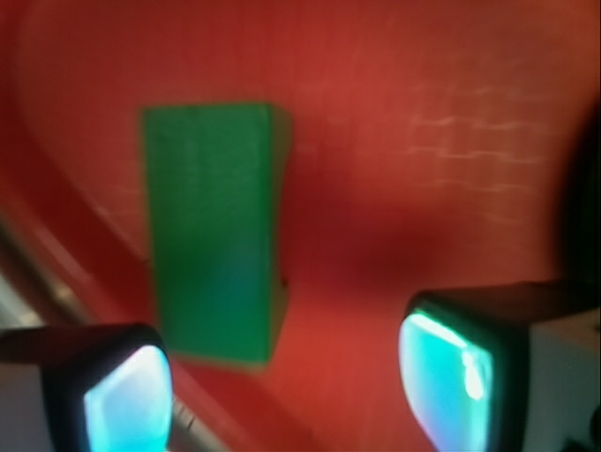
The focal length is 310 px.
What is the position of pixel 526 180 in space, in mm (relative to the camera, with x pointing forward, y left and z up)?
(79, -65, 13)

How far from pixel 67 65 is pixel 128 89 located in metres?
0.024

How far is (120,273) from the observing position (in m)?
0.101

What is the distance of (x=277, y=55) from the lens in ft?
0.270

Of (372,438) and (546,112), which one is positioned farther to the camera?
(372,438)

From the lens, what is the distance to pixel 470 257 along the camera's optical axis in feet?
0.282

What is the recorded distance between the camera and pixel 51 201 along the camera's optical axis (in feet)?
0.318

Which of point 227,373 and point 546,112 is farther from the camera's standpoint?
point 227,373

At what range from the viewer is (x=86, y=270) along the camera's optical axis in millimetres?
97

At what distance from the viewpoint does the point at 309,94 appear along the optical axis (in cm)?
8.3

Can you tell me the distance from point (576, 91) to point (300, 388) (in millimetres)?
119

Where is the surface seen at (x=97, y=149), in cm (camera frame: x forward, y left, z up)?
(9.6, 6.0, 2.6)

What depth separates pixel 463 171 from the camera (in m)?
0.081

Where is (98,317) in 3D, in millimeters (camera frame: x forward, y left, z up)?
(96, 60, -28)

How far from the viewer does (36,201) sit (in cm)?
9.5

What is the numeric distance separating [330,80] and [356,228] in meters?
0.041

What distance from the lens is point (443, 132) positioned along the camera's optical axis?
3.14 inches

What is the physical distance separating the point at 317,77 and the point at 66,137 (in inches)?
3.21

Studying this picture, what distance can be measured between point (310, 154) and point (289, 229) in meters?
0.022
